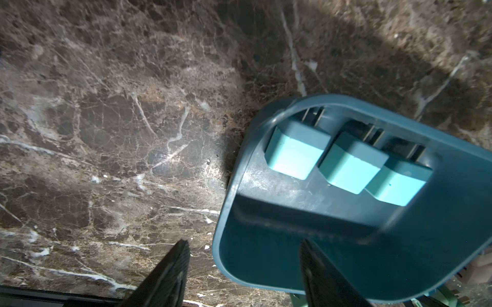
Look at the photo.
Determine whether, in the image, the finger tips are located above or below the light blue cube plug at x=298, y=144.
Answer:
below
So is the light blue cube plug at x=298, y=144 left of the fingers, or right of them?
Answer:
right
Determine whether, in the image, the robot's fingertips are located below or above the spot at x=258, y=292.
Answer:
above
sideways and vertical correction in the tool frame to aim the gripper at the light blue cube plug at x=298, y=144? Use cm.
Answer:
right: 4.5, then up: 2.8
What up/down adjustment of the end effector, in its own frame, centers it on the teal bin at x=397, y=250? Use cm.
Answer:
down: 10.6
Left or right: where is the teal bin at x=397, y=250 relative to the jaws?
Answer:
right
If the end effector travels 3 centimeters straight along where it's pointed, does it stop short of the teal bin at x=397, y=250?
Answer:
yes
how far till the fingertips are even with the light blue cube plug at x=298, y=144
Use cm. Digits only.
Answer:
6.6
